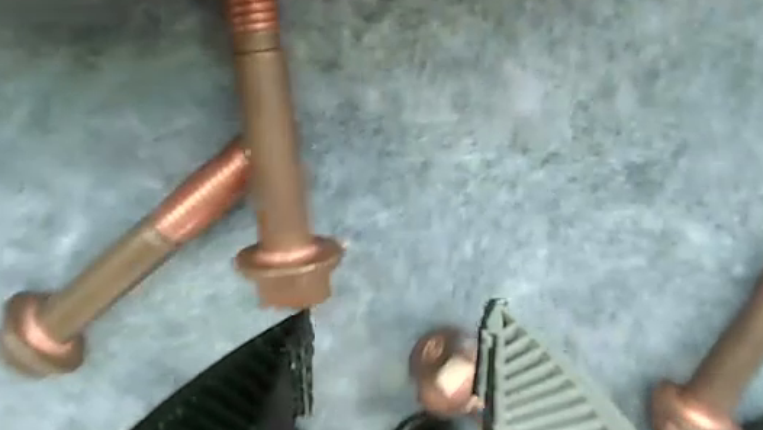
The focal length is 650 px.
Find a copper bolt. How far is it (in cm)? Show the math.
Position in the image: (39, 339)
Endpoints: (6, 359), (246, 190)
Apparent span = sqrt((246 - 6)^2 + (359 - 190)^2) = 294 px
Actual span: about 6.3 cm
Distance from the camera = focal length * actual span / apparent span = 650 * 6.3 / 294 = 13.9 cm
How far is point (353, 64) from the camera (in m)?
0.12
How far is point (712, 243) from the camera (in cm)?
13.2
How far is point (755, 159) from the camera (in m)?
0.12
